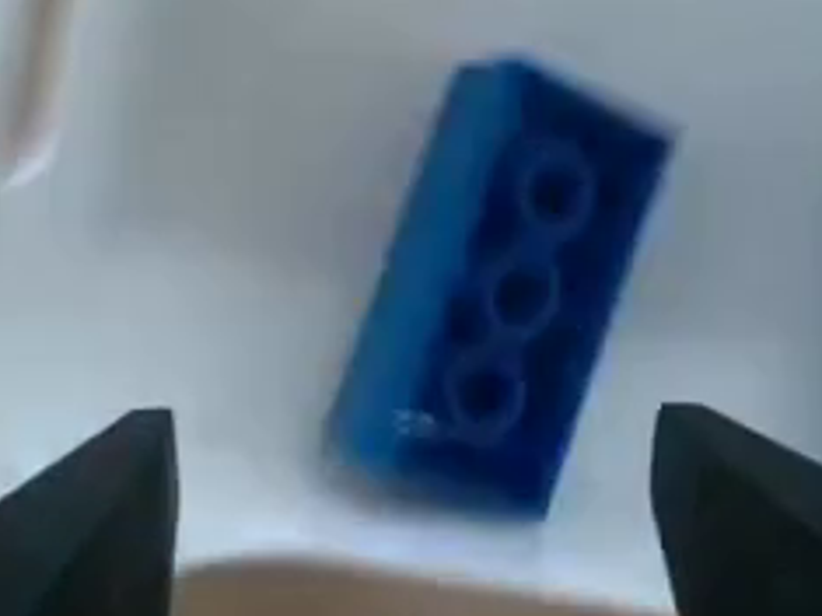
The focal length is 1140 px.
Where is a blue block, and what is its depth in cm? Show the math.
Position in the image: (543, 166)
Endpoints: (428, 490), (567, 87)
Size in pixels = √((567 - 428)² + (490 - 87)²) = 426 px
Actual size ≈ 6.8 cm
Depth = focal length · actual size / size in pixels = 1140 · 6.8 / 426 = 18.2 cm
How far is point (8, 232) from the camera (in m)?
0.199
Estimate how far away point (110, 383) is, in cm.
19.8
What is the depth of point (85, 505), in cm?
8.2
